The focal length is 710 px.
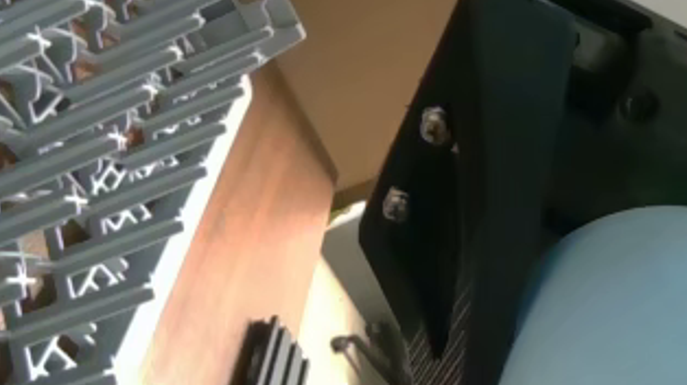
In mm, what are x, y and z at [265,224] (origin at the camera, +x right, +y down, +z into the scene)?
(-70, 31, 698)

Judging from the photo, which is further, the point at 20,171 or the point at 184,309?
the point at 184,309

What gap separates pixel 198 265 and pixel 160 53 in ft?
0.581

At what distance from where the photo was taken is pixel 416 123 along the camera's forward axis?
0.144 m

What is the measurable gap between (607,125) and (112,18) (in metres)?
0.479

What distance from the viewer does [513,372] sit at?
0.093m

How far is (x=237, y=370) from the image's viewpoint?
563 mm

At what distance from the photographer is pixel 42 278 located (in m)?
0.424

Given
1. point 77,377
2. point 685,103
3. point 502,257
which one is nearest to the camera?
point 502,257

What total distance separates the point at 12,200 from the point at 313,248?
395mm

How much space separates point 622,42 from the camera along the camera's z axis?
137 mm

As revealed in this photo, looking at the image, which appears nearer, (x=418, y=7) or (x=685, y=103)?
(x=685, y=103)

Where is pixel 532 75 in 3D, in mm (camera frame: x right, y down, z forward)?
(32, -19, 117)

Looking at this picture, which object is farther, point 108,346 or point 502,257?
point 108,346

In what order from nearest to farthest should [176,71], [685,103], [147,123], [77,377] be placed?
[685,103] → [77,377] → [147,123] → [176,71]

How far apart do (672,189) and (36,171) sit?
329 mm

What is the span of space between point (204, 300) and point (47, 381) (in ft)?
0.804

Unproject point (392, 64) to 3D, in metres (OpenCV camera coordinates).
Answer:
(0.064, -0.155, 0.889)

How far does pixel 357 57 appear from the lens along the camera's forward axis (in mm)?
888

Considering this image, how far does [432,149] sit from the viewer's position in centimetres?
14.4

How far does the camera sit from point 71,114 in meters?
0.430

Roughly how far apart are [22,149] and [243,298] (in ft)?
0.750

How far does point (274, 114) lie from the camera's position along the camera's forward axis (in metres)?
0.816
